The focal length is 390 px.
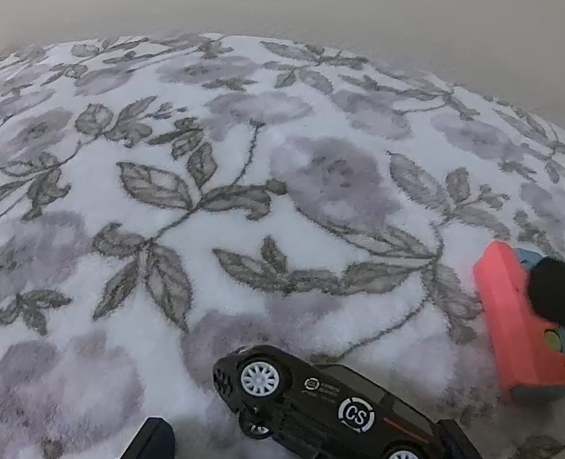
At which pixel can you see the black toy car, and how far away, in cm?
[331, 428], 8.7 cm

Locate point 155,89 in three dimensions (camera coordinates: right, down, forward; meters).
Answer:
(-0.093, -0.108, 0.263)

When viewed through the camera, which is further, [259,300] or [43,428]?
[259,300]

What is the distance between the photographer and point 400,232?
178mm

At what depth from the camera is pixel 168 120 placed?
9.12 inches

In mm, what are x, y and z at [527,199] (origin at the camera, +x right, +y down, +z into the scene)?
(156, -28, 214)

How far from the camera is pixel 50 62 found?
0.327 metres

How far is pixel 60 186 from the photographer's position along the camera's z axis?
18.7 centimetres

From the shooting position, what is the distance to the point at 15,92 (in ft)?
0.927

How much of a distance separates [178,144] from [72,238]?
81mm

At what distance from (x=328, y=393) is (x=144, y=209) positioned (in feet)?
0.415

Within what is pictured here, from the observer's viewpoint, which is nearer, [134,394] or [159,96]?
[134,394]

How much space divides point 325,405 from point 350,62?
0.307 metres

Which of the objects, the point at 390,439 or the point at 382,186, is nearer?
the point at 390,439

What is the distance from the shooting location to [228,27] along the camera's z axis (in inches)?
14.33

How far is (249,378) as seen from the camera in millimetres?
92

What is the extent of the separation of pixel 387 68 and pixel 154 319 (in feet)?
0.966

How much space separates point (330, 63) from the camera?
311mm
